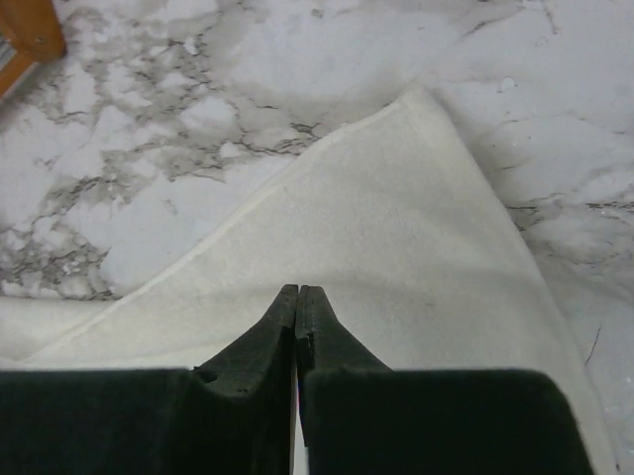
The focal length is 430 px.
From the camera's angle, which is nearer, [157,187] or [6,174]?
[157,187]

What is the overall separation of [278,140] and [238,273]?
0.277 ft

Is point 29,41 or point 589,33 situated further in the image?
point 29,41

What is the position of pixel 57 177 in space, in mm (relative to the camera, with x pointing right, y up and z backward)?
(-206, 48, -342)

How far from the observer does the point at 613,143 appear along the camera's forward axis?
0.565ft

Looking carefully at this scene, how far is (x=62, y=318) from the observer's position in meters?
0.345

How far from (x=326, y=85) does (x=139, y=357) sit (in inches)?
8.87

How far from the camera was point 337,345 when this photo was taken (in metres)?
0.090

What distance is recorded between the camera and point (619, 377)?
0.580 feet

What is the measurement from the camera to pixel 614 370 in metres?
0.177

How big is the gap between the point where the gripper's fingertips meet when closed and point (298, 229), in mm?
95

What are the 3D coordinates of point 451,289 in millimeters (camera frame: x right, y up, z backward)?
(65, -25, -206)

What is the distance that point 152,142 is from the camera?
29.1 centimetres

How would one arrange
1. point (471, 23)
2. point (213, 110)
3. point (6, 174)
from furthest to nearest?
point (6, 174)
point (213, 110)
point (471, 23)

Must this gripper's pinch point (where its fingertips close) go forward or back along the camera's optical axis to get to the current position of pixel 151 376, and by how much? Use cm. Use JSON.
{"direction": "back", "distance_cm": 11.5}

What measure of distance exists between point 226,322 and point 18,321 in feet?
0.744

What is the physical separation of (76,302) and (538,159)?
1.112 feet

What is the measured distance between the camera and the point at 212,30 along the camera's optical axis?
0.859 feet

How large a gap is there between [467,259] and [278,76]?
0.143 meters

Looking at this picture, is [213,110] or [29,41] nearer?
[213,110]

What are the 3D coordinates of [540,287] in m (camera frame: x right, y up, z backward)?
(0.098, -0.022, -0.186)

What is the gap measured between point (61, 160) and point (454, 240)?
0.305 meters

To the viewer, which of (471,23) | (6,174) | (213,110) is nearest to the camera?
(471,23)

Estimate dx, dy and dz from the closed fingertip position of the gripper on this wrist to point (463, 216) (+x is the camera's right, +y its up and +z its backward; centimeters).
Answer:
(7.3, 2.9, -5.0)

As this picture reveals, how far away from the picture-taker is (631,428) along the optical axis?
176 mm

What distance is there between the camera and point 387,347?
0.221 metres

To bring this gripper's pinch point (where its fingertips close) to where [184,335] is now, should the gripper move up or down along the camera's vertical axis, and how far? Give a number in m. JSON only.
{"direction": "down", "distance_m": 0.046}
